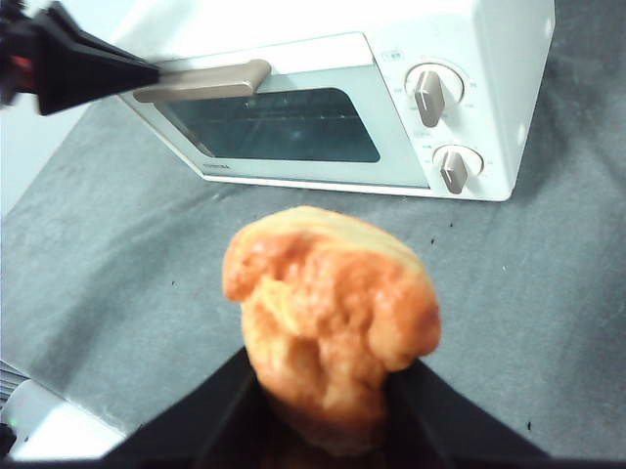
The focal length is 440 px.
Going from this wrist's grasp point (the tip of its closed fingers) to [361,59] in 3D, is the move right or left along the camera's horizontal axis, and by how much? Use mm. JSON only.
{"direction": "right", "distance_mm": 25}

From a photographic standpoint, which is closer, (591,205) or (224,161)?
(591,205)

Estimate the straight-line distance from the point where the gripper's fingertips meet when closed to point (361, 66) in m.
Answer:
0.21

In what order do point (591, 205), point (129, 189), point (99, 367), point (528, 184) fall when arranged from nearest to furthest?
1. point (591, 205)
2. point (528, 184)
3. point (99, 367)
4. point (129, 189)

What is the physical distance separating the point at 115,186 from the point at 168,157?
102 mm

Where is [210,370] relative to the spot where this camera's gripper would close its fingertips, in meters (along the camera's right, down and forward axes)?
(-0.108, 0.105, 0.307)

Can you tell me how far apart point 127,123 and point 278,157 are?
18.03 inches

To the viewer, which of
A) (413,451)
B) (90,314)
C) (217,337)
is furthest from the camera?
(90,314)

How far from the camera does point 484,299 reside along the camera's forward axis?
350mm

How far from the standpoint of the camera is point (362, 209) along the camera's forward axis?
1.474ft

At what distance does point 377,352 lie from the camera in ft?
0.28

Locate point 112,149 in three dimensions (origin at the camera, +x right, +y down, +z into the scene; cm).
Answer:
(-35.3, -14.2, 75.3)

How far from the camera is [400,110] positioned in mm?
307

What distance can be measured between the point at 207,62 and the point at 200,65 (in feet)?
0.04

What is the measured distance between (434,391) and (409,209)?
0.35 meters

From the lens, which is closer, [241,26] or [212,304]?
[241,26]

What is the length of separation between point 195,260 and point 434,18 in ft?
1.26

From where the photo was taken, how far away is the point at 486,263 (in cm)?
36.5

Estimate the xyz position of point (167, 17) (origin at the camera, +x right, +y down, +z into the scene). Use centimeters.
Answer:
(-13.6, -19.2, 39.4)

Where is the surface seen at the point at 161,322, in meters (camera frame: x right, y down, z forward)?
(-0.177, 0.100, 0.491)

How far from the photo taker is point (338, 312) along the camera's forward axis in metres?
0.08

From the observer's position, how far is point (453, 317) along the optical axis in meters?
0.35

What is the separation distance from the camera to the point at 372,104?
0.32 m

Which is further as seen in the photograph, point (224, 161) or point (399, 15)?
point (224, 161)

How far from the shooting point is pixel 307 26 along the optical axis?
0.28 m

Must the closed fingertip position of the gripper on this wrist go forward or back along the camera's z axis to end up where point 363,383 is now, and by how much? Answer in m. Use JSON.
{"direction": "back", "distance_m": 0.038}

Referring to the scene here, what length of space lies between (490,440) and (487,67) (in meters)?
0.24
